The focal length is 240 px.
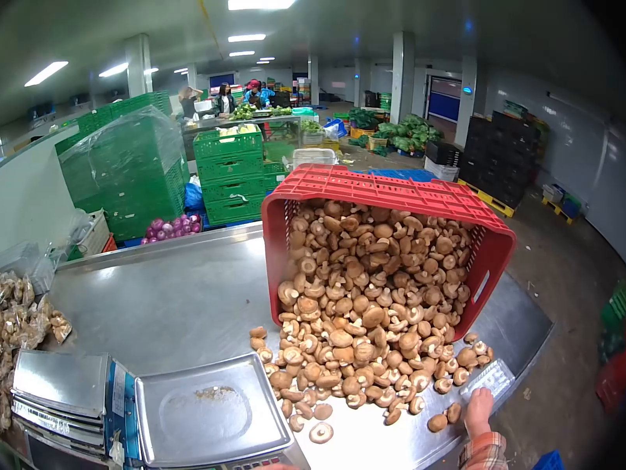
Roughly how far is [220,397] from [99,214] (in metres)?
2.176

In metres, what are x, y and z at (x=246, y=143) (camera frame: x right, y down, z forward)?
(-0.549, -0.774, 1.878)

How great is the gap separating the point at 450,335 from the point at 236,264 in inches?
30.41

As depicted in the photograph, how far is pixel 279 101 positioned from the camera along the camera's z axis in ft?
19.221

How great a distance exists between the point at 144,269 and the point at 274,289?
61.0cm

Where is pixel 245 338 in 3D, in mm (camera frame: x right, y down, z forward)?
(-193, 302, 636)

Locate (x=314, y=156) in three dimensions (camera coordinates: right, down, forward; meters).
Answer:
(0.021, -0.830, 2.454)

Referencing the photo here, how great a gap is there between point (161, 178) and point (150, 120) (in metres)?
0.559

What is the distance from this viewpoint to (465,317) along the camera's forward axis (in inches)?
23.15

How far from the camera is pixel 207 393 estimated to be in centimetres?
41.3

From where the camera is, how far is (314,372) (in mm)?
517

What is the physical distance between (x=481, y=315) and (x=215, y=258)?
3.406ft

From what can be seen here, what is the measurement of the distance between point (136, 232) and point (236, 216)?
116.1 centimetres

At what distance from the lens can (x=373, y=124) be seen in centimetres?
481.4

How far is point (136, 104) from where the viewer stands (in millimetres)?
1316

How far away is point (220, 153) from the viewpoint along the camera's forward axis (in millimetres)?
1833

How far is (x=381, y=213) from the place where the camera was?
60.9cm

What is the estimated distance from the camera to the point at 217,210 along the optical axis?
2009 millimetres
